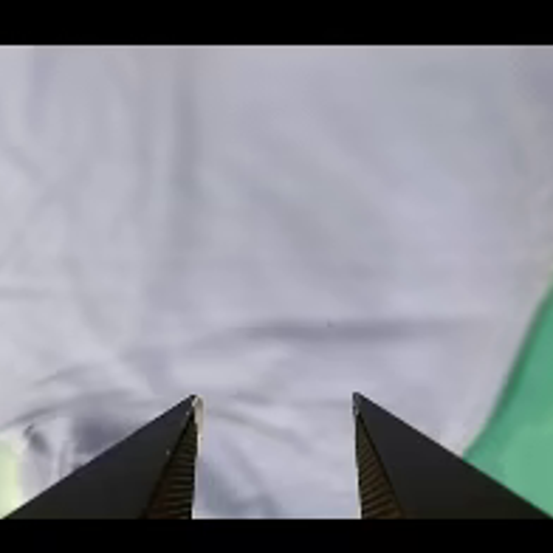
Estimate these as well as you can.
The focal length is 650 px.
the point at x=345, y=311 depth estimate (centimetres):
26.5
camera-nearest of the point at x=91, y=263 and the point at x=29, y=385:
point at x=91, y=263
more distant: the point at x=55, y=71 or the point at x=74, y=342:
point at x=74, y=342
